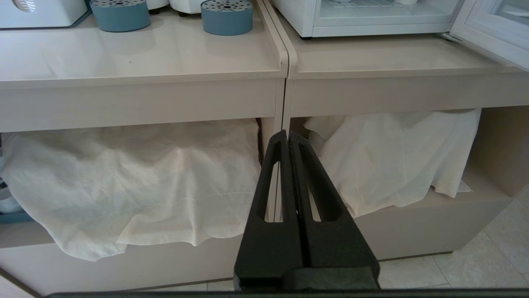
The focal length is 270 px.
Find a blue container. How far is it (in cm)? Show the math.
Pixel: (226, 13)
Endpoints: (201, 17), (252, 17)
Size in the image = 252 − 201 = 51 px
True size ≈ 11.2 cm
Distance from the camera = focal length × true size ÷ size in the image = 270 × 11.2 ÷ 51 = 59.3 cm
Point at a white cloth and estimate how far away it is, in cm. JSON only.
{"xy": [140, 184], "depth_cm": 73.9}
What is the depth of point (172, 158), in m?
0.720
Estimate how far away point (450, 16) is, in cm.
59.0
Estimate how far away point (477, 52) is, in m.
0.579
